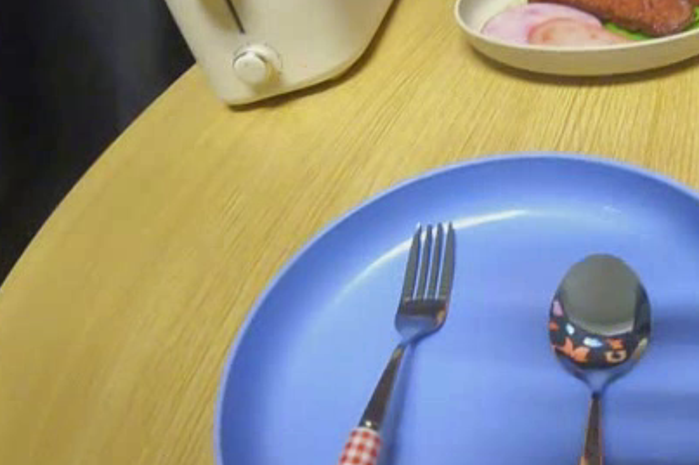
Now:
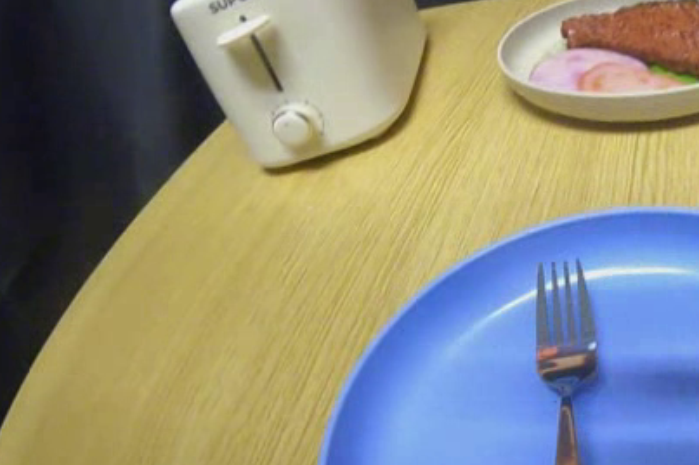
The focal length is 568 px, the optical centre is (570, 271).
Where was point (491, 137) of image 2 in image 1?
[439, 83]
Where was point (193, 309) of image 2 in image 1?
[143, 239]
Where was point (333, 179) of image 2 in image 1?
[287, 117]
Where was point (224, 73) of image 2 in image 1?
[193, 16]
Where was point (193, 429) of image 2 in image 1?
[129, 351]
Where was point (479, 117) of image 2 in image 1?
[432, 63]
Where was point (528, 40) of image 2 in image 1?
out of view
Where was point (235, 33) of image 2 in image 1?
out of view
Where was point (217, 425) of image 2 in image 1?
[150, 348]
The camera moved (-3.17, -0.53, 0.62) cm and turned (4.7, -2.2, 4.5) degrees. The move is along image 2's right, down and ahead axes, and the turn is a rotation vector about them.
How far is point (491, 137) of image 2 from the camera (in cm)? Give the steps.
Match in image 1: (439, 83)
Lens distortion: too large to triangulate
Depth by eye ~ 36.8 cm
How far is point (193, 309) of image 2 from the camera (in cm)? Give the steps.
Match in image 1: (143, 239)
Lens distortion: too large to triangulate
Depth by eye ~ 30.3 cm
